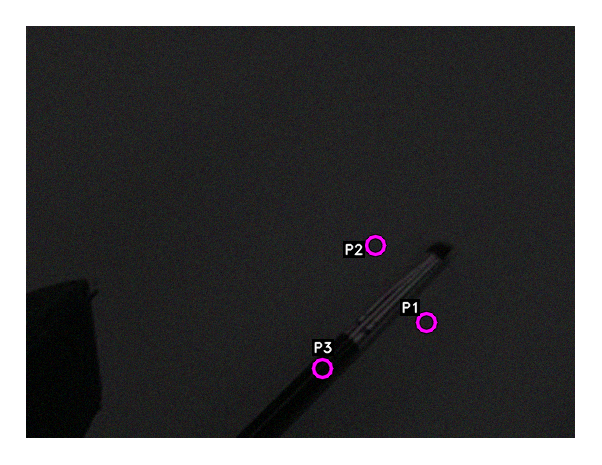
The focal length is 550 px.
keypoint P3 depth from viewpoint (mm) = 165
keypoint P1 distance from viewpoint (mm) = 176
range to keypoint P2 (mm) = 191
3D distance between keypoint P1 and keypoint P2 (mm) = 32
